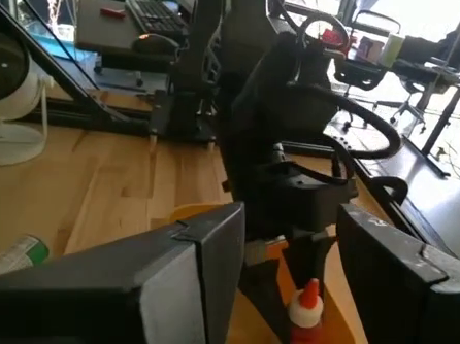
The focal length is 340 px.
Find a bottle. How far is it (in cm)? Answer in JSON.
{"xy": [305, 306], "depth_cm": 27.8}
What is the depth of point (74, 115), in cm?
58.5
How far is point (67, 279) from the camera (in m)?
0.047
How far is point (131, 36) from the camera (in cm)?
89.8
